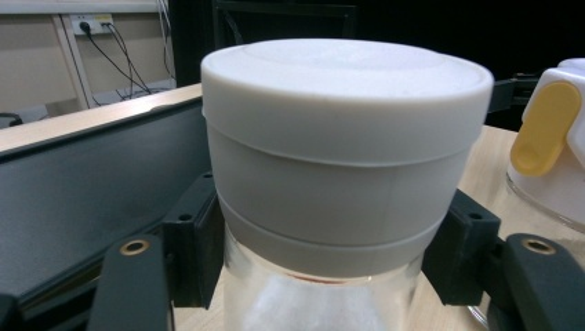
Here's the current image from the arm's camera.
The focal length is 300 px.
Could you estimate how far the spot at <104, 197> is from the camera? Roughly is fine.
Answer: 0.23 m
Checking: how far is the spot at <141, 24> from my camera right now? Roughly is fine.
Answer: 1.45 m
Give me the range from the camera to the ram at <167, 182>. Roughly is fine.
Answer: I can't tell, because I don't see any ram.
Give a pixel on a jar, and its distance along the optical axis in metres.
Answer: <345, 166>, 0.05 m
